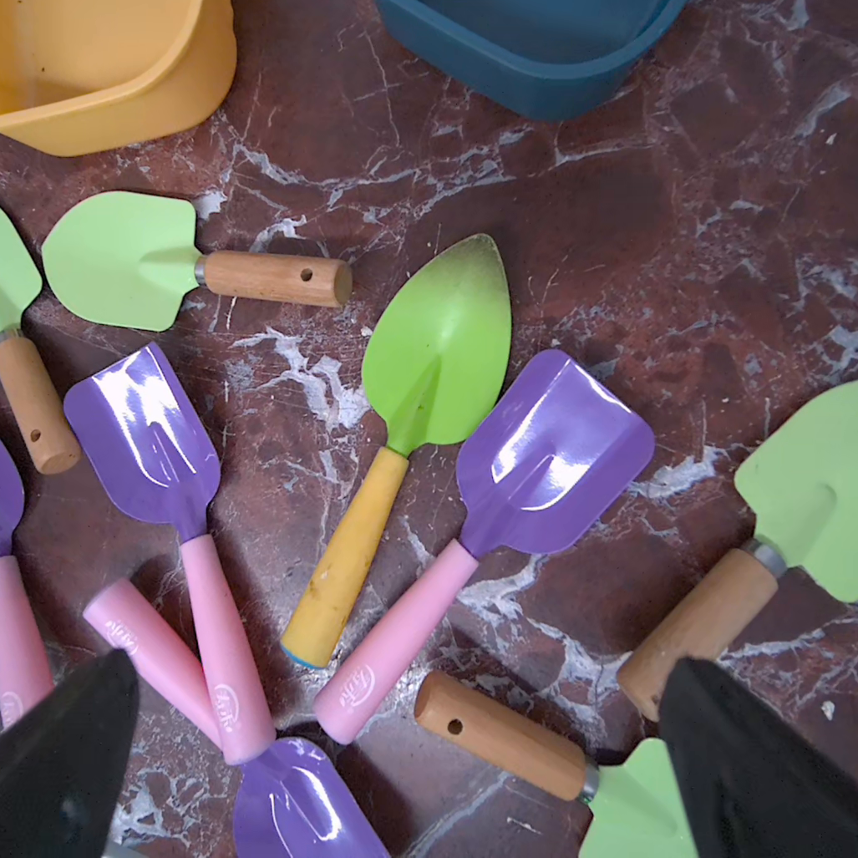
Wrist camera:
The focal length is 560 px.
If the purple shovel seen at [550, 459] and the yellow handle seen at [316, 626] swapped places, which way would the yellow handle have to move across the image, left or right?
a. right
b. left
a
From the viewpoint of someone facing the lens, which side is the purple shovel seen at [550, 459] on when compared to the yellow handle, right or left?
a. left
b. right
a
